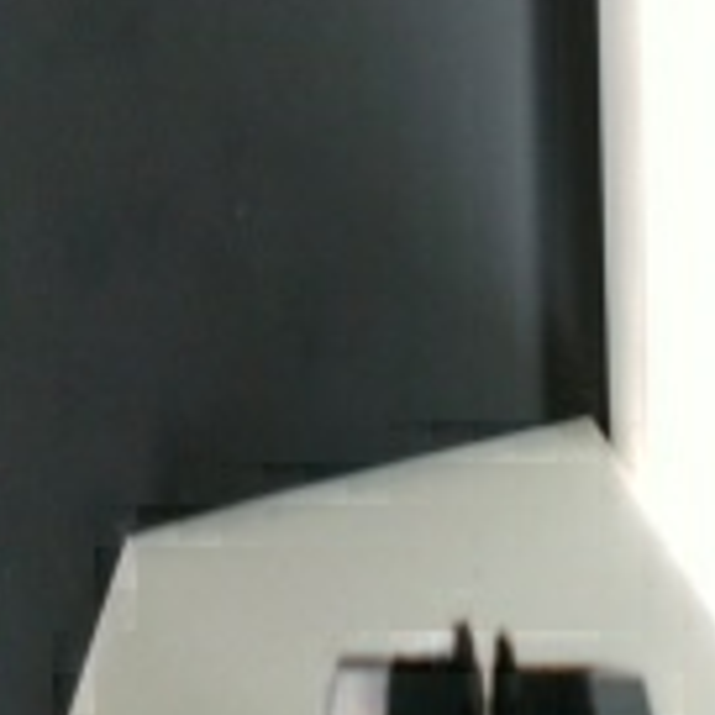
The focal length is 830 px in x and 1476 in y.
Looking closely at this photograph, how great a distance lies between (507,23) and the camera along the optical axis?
0.203m

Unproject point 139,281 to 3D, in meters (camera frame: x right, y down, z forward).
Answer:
(-0.052, -0.011, 0.207)

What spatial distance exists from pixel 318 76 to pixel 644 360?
0.287 ft

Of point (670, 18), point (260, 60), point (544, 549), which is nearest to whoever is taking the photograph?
point (544, 549)

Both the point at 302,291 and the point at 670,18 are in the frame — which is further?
the point at 302,291

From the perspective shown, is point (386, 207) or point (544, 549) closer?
point (544, 549)

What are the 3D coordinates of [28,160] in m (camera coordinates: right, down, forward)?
(-0.076, -0.026, 0.202)

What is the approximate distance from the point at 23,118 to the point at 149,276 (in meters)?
0.034

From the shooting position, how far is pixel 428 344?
21.3 cm

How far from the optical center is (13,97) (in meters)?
0.200

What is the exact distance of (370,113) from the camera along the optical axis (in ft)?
0.671

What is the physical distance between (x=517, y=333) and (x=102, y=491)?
0.349 feet

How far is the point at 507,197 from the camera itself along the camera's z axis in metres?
0.209

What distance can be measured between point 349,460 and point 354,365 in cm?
1.4

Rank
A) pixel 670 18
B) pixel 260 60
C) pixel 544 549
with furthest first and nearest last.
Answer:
1. pixel 260 60
2. pixel 670 18
3. pixel 544 549

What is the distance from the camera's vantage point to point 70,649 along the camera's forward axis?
21.9 cm

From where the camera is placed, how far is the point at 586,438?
0.692ft

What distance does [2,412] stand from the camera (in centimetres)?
21.0

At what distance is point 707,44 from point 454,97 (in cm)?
6.0

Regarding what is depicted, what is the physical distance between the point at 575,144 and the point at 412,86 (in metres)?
0.043

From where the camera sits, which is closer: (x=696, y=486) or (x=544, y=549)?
(x=544, y=549)

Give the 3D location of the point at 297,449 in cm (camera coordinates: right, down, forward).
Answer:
(-1.5, 1.3, 21.5)

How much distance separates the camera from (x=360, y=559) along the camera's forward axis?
0.142 meters
